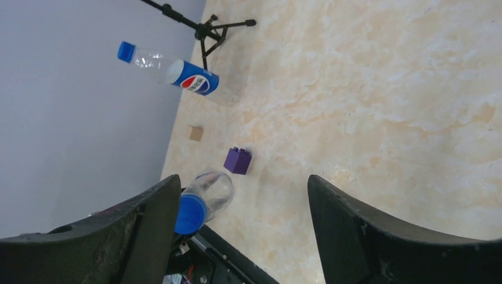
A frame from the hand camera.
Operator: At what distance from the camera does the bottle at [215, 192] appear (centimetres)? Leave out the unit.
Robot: 26.2
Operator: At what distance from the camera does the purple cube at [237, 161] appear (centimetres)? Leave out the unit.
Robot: 46.0
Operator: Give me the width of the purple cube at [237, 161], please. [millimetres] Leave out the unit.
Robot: 43
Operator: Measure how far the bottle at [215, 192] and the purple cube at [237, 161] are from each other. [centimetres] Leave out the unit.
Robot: 20.0
